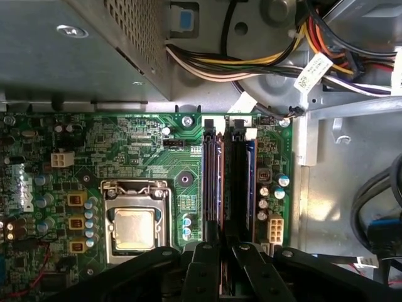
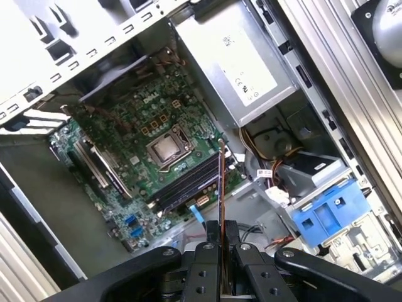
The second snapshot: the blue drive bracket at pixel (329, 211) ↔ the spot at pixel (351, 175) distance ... 4.8 cm
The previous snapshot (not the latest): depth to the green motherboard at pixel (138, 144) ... 18.5 cm
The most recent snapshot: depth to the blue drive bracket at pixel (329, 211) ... 27.7 cm
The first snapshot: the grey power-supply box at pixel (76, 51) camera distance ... 6.9 cm
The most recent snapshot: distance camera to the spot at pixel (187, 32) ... 26.4 cm
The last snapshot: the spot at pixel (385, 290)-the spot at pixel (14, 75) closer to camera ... the spot at pixel (385, 290)
